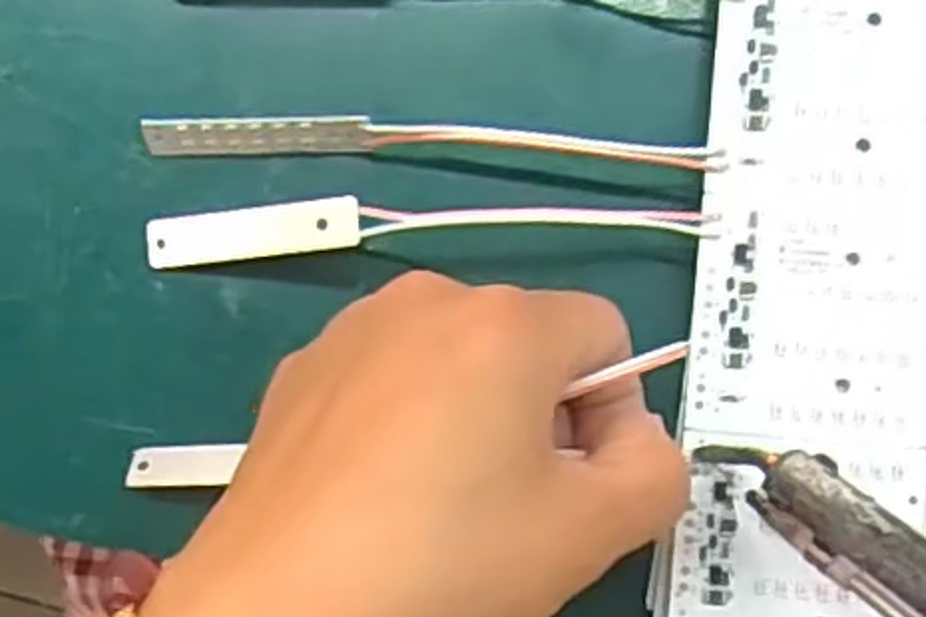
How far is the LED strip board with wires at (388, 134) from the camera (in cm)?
28.5
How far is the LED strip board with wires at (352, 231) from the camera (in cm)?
28.3
